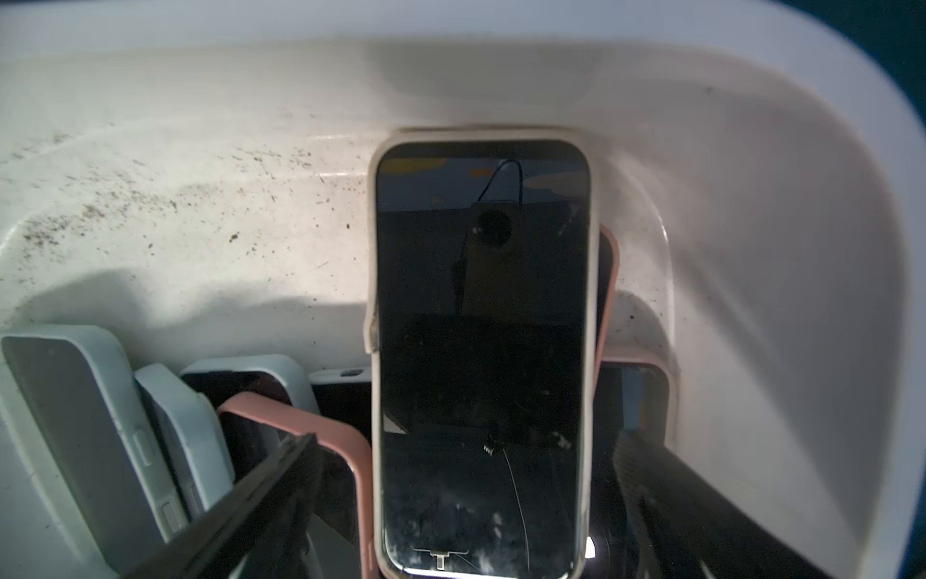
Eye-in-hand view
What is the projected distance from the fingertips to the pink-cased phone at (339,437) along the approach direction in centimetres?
In the gripper's forward direction, the gap from the tips to the pink-cased phone at (339,437) measures 2.4 centimetres.
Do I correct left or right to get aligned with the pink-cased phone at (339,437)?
With respect to the fingers, the pink-cased phone at (339,437) is located on the left.
